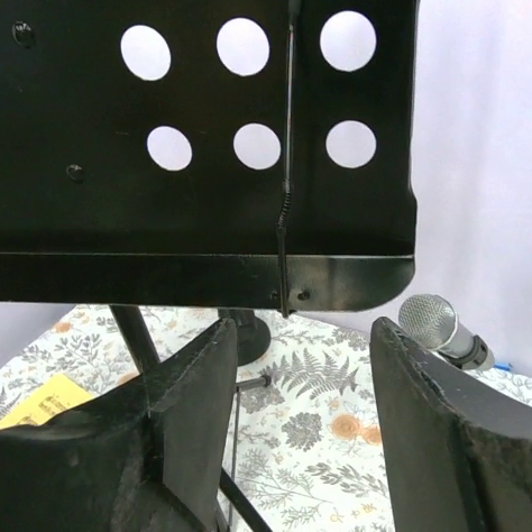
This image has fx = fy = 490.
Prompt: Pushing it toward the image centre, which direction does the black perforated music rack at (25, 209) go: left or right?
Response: right

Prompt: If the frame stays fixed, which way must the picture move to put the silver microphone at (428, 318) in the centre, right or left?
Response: left

